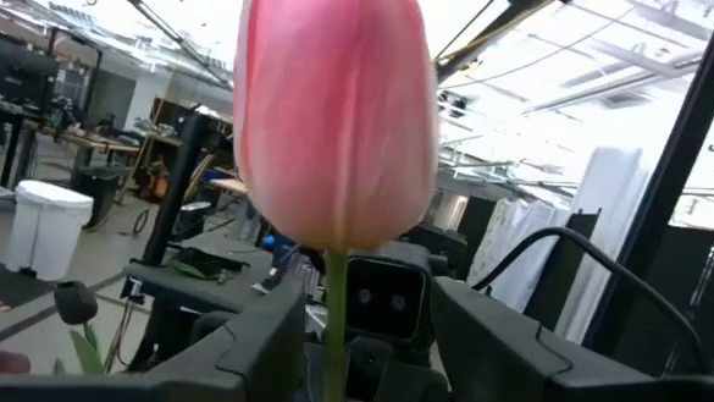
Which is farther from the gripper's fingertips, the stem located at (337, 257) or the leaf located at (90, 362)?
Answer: leaf
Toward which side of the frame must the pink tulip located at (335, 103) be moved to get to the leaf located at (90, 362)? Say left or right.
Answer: left
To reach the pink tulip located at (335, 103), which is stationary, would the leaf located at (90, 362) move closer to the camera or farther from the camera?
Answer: closer
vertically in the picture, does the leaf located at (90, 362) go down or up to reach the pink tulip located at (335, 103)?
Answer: up
